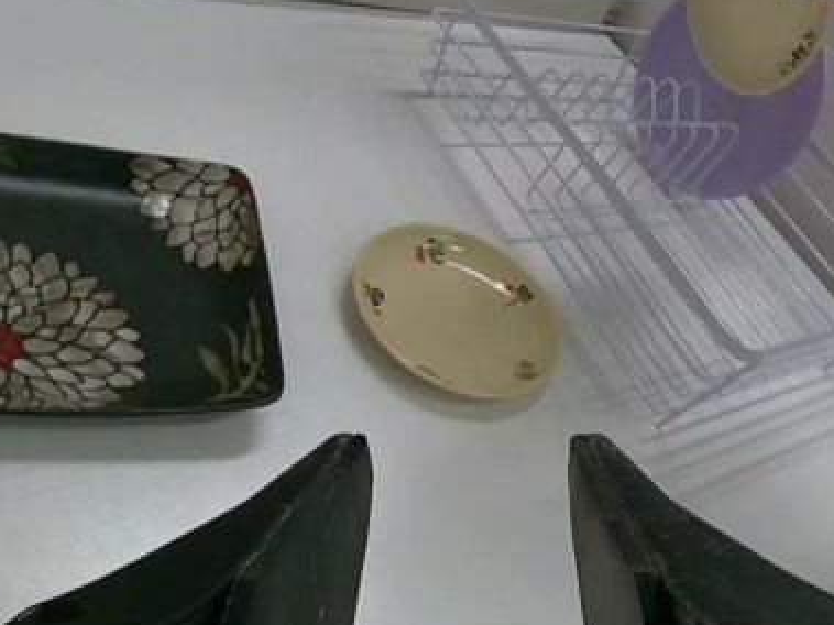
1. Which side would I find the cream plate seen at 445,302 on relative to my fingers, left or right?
left
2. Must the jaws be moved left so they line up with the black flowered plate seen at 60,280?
yes
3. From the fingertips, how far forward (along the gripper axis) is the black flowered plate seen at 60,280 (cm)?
24.0
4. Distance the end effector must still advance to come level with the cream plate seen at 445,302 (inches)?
12.6
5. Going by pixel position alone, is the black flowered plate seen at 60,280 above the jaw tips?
yes
